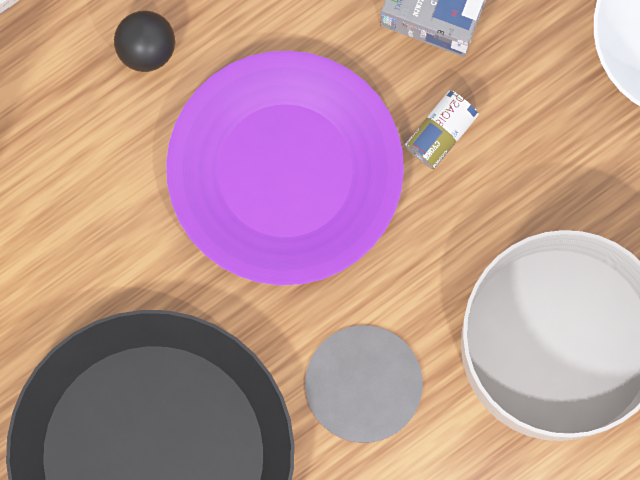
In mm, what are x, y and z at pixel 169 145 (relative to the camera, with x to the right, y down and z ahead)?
(-128, -80, 2388)

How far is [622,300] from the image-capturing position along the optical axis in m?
2.39

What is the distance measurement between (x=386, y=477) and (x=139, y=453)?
0.21 m

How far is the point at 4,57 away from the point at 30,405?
12.04 inches

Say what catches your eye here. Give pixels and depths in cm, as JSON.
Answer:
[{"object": "coaster", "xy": [363, 384], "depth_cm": 237.8}, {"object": "plate", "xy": [284, 168], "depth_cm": 240.3}]

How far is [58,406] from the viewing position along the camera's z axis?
7.797 ft

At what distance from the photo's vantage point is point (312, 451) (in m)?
2.38

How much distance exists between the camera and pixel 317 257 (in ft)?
7.82

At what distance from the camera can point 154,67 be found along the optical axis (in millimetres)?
2386

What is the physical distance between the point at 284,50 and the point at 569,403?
389 mm

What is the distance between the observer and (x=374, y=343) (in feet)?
7.82

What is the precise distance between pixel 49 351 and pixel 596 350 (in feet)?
1.52

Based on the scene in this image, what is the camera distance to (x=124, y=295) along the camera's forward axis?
2393 millimetres

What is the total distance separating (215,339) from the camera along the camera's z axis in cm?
235.5

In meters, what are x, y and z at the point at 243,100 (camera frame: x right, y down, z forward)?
(-0.066, -0.120, 2.405)
